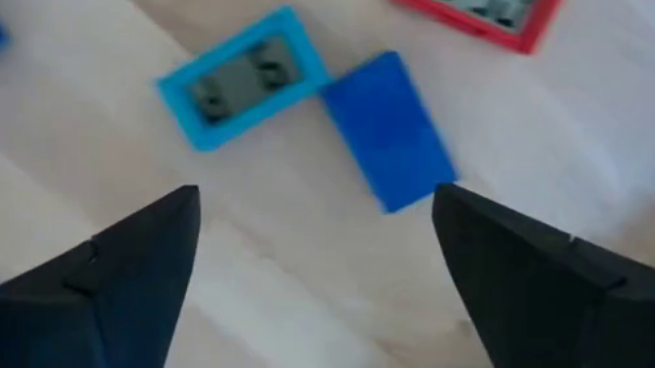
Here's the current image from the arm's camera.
How wide is the blue block at column 372, row 100, for grasping purposes?

Around 3.5 centimetres.

What's the overall length of the blue block at column 372, row 100?

Around 6.4 centimetres.

distance from camera to the blue block at column 372, row 100?

Around 17.9 centimetres.

